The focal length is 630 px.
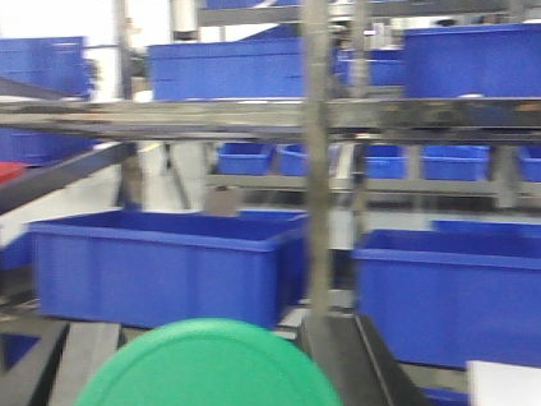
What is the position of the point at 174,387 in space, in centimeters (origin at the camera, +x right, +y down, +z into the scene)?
(-1.2, 2.3, 8.0)

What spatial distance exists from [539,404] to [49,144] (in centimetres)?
121.8

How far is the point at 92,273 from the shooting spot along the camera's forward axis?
3.605ft

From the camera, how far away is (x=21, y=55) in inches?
58.94

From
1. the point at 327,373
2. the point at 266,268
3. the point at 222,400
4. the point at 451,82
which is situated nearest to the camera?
the point at 222,400

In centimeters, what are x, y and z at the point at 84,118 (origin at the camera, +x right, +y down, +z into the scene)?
(-30.5, -14.0, 101.8)

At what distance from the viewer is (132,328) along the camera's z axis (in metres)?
1.108

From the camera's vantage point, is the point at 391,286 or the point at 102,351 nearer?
the point at 102,351

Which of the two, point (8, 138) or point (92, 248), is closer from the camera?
point (92, 248)

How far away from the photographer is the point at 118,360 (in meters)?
0.083

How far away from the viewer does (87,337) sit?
110 millimetres

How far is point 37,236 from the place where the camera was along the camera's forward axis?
111.9 centimetres

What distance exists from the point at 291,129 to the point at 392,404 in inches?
34.79

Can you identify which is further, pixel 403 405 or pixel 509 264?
pixel 509 264

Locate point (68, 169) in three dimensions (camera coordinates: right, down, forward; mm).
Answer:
(-497, -83, 1518)

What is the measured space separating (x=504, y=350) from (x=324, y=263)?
0.923 feet

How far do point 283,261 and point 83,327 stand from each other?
966 mm

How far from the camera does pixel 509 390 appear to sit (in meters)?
0.823

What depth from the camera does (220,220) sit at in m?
1.367

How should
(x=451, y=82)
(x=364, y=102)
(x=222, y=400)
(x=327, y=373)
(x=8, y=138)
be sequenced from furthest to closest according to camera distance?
(x=8, y=138)
(x=451, y=82)
(x=364, y=102)
(x=327, y=373)
(x=222, y=400)

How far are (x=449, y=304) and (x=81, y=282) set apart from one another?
0.618m

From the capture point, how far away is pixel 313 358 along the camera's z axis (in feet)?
0.340

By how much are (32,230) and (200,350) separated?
1.115 meters
